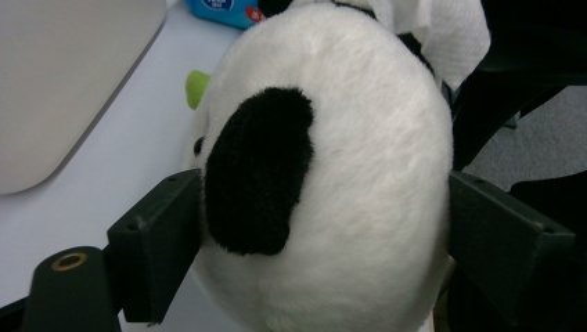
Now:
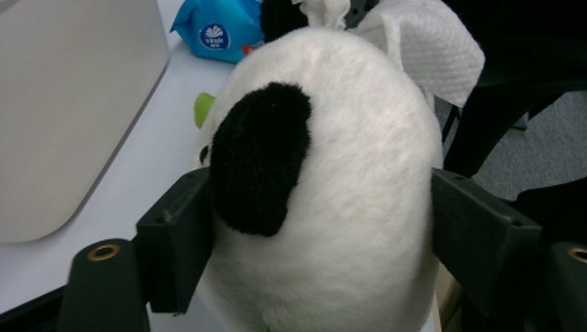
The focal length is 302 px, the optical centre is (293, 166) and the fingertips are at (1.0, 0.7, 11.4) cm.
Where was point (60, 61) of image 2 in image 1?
out of view
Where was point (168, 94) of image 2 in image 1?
[163, 53]
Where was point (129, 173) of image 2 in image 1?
[118, 131]
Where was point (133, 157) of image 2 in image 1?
[123, 115]
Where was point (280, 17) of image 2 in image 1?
out of view
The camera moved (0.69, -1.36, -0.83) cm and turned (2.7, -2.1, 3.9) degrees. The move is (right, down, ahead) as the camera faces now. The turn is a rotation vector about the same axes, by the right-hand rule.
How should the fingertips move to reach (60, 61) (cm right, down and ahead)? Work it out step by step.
Same point in image 1: out of view, so can't triangulate
Depth ≈ 18.7 cm
Right of the camera ≈ -14.7 cm
Down from the camera ≈ -6.6 cm
Offset = (right, down, depth) − fingertips = (-14.7, -6.6, 18.7) − (1.0, 0.7, 11.4) = (-15.7, -7.3, 7.3) cm
Would closing now pinch that exact spot? no
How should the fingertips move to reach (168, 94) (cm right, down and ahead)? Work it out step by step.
Same point in image 1: (163, 53)
Lens distortion: small
With the camera's turn undone = (163, 53) rotated by (-2.7, 2.1, -3.9) degrees = (171, 79)
Shift in y = 79 − 94 = -15 px
Pixels from centre = 79 − 166 = -87 px
Depth = (focal length × move down − pixels from centre × move ahead) / shift = (302 × (-1.36) − (-87) × (-0.83)) / (-15) = (-410.72 − 72.21) / (-15) = -482.93 / (-15) = 32.2 cm
Right of the camera ≈ -13.5 cm
Down from the camera ≈ -7.7 cm
Offset = (right, down, depth) − fingertips = (-13.5, -7.7, 32.2) − (1.0, 0.7, 11.4) = (-14.5, -8.4, 20.8) cm
Would closing now pinch that exact spot? no
